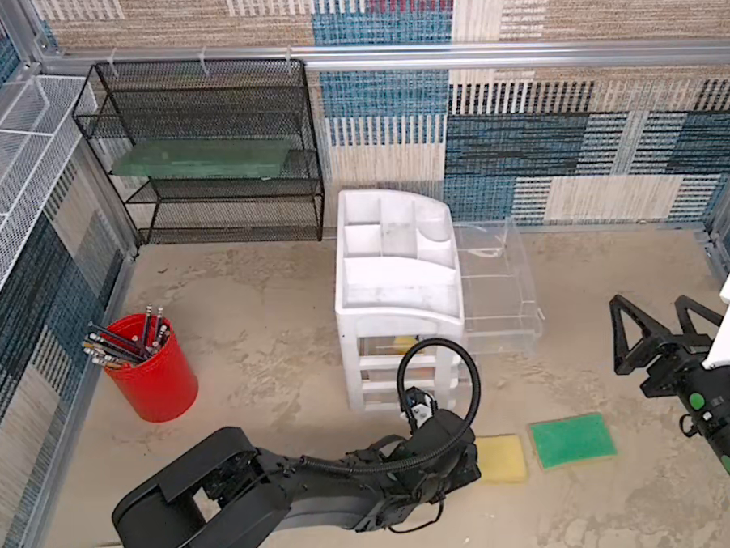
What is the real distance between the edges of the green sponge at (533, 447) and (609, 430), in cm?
12.4
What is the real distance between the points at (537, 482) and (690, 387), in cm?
39.5
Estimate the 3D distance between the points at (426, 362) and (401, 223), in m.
0.224
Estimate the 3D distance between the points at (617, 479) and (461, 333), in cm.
33.4
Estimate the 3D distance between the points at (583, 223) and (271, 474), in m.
0.958
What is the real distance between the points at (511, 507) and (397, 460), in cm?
25.4
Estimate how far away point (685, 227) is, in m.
1.260
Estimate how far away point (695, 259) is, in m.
1.201
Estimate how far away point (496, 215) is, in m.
1.259
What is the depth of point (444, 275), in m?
0.872
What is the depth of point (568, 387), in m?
1.010
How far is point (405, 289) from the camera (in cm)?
87.4
